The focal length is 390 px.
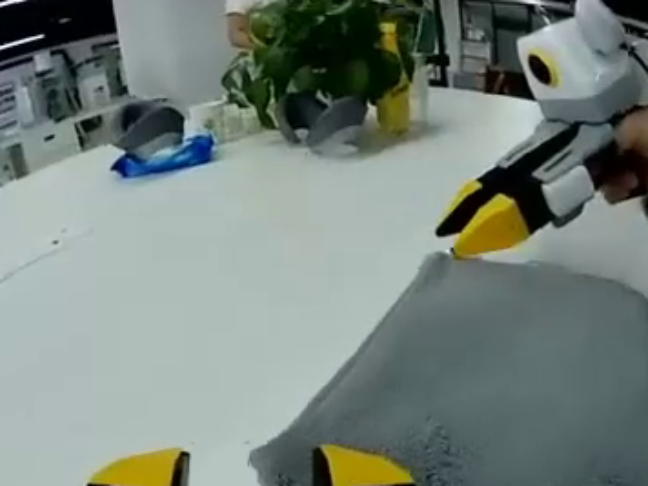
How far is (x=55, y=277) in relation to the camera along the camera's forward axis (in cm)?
30.0

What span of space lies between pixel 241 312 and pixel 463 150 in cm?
50.4

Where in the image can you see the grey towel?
(525, 397)

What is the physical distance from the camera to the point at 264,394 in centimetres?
18.9

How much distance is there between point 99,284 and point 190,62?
3120 mm

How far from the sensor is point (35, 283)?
0.292 m

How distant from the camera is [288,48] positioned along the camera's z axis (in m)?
0.608

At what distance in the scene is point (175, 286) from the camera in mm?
282

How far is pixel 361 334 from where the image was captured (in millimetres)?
230

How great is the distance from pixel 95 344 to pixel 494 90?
21.269 feet

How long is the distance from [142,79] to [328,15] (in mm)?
3245

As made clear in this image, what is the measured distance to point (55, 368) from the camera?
0.197 m

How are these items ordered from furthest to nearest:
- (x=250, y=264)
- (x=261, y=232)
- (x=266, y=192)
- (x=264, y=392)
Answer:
(x=266, y=192) > (x=261, y=232) > (x=250, y=264) > (x=264, y=392)

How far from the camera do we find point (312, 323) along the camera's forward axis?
0.786 ft

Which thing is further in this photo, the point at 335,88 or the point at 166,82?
the point at 166,82

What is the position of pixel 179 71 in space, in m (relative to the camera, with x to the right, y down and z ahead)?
(-1.134, -1.440, 2.798)

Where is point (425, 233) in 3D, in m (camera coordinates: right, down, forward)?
(0.093, -0.009, 0.345)

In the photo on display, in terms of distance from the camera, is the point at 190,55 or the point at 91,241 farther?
the point at 190,55
